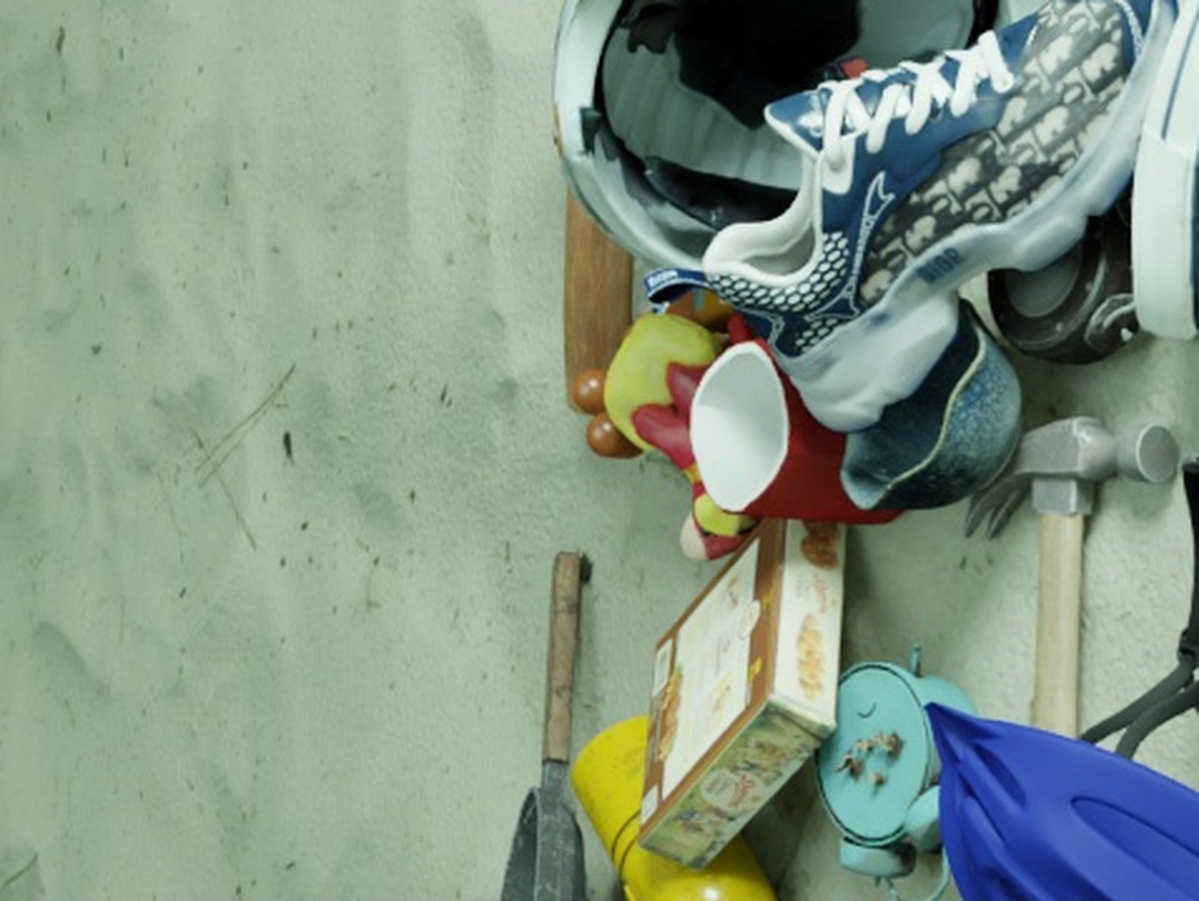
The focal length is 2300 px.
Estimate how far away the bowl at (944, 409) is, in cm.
110.1
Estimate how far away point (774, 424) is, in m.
1.147
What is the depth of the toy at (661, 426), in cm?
125.9
